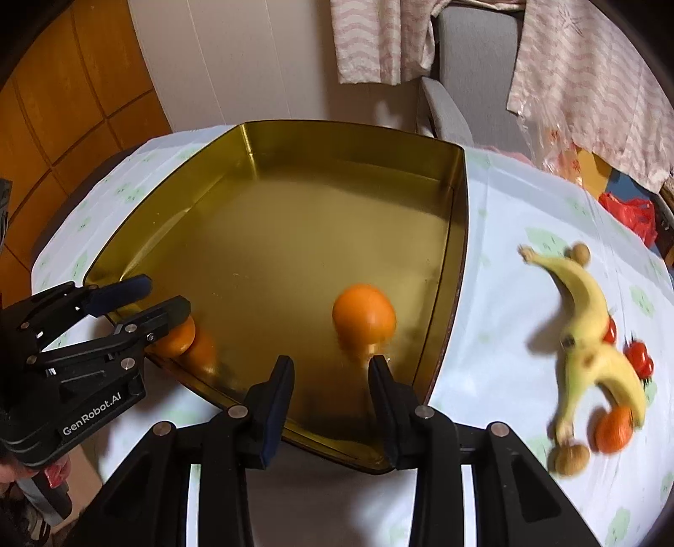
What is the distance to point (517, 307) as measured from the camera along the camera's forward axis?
0.542 feet

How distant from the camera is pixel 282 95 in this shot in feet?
3.12

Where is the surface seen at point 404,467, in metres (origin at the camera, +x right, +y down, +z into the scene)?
(0.023, 0.054, 0.064)

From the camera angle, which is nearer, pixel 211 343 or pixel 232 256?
pixel 211 343

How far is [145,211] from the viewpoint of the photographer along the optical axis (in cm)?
20.3

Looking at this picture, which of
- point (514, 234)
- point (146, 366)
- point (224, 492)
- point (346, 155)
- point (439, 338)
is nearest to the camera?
point (224, 492)

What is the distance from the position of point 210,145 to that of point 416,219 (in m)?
0.25

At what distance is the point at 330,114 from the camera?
39.51 inches

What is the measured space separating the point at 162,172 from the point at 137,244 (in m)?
0.24

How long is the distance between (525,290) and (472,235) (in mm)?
70

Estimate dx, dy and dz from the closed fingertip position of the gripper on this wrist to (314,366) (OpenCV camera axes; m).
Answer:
(-0.011, 0.008, 0.025)

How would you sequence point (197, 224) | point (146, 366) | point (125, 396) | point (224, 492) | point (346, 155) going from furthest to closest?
point (346, 155) > point (197, 224) > point (146, 366) > point (125, 396) > point (224, 492)

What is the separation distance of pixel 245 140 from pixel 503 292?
34.2 centimetres

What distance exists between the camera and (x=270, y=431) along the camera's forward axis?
7.2 cm

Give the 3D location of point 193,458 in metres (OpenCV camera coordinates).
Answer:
(-0.044, 0.053, 0.061)

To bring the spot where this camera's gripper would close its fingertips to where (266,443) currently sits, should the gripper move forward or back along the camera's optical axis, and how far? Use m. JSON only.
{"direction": "back", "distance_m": 0.062}

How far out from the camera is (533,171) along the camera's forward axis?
263 mm

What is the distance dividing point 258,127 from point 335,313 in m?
0.27

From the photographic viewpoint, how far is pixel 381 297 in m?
0.14

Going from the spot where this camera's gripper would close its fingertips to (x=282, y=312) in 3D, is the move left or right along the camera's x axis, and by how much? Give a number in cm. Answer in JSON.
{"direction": "left", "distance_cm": 3.4}

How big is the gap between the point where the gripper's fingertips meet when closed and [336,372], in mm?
25

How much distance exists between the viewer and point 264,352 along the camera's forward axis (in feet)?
0.53

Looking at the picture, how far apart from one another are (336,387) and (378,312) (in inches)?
2.06

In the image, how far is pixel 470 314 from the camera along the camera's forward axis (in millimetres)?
168

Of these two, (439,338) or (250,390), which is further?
(439,338)

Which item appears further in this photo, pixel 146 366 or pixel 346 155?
pixel 346 155

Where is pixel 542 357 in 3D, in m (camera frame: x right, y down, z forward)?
(0.159, 0.048, 0.141)
